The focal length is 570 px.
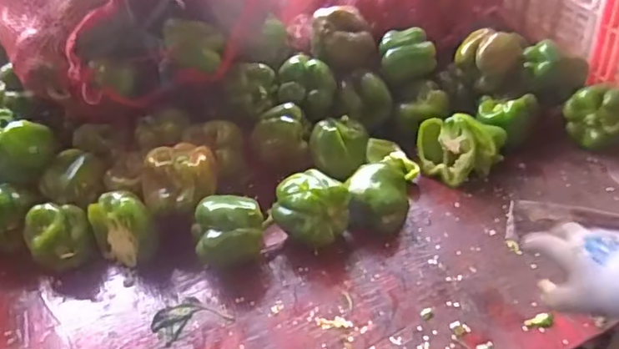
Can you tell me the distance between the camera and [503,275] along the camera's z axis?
680 millimetres

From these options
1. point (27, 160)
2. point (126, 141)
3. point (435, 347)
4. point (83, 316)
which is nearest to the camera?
point (435, 347)

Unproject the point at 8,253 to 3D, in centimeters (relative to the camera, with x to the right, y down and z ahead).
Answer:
(-39.6, 10.4, 74.4)

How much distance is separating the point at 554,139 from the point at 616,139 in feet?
0.26

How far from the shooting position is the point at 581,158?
0.81 m

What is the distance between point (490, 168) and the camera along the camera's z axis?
792 mm

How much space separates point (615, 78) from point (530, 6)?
0.23m

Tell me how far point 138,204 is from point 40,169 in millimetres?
179

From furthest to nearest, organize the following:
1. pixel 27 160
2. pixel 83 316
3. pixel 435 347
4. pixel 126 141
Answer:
pixel 126 141 → pixel 27 160 → pixel 83 316 → pixel 435 347

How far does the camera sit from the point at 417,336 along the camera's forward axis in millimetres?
628

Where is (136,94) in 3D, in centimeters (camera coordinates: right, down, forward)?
(-24.9, -11.4, 81.2)

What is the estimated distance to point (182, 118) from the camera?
0.86 meters

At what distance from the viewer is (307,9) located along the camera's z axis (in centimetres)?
97.0

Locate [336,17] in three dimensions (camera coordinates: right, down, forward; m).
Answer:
(0.040, -0.233, 0.838)

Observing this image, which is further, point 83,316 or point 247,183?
point 247,183

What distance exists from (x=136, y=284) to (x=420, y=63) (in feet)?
1.68

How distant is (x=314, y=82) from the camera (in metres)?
0.84

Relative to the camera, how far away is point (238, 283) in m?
0.69

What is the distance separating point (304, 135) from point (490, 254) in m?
0.30

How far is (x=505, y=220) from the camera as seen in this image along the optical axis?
2.437ft

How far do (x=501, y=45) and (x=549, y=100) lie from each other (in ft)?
0.36

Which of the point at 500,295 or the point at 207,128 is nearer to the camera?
the point at 500,295

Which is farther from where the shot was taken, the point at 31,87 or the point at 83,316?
the point at 31,87
